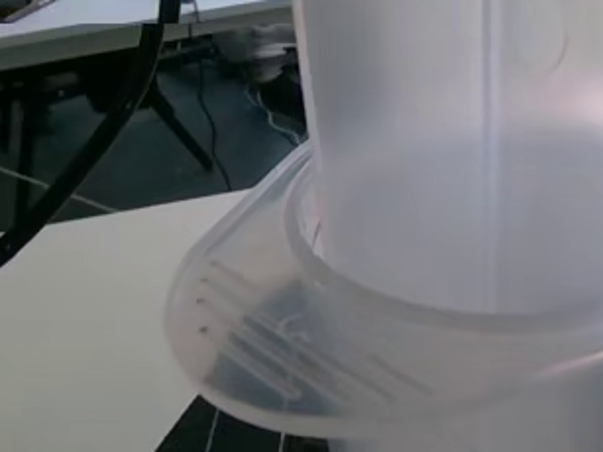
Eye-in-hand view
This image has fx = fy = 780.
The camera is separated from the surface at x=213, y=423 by 0.07 m.
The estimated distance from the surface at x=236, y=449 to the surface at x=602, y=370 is 0.03 m.
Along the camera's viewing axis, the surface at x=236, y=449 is 0.07 m out.
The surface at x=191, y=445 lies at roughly 0.07 m from the camera.
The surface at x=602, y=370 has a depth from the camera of 0.06 m.
